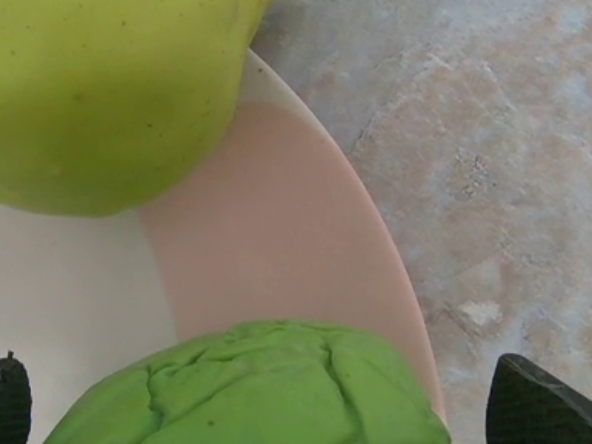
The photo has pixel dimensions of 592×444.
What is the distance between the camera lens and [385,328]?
0.421 ft

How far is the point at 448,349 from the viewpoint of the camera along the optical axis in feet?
0.45

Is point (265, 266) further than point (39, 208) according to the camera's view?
Yes

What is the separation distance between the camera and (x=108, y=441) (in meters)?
0.07

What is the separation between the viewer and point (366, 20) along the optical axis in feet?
0.47

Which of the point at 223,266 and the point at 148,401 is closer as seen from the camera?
the point at 148,401

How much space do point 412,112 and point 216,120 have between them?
6.0 cm

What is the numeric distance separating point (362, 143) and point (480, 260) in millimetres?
37

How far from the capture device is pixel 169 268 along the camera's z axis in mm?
131

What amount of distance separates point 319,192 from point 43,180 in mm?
61

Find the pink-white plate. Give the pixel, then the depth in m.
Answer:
(268, 241), 0.131 m

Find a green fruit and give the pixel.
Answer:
(252,426)

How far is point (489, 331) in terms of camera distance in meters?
0.14

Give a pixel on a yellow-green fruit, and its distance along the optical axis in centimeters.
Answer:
[83, 11], 7.7 centimeters

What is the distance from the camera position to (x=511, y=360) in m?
0.09

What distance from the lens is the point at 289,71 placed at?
142 millimetres

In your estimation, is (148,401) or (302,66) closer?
(148,401)

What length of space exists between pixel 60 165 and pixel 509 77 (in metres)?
0.11

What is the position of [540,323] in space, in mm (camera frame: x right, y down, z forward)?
(53, 22, 137)

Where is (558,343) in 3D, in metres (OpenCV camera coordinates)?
(0.057, 0.026, 0.137)
